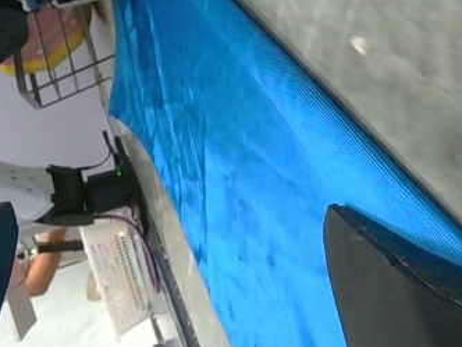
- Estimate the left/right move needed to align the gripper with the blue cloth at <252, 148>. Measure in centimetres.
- Right by 3.0 cm.
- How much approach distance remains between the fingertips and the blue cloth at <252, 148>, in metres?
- Roughly 0.055 m.
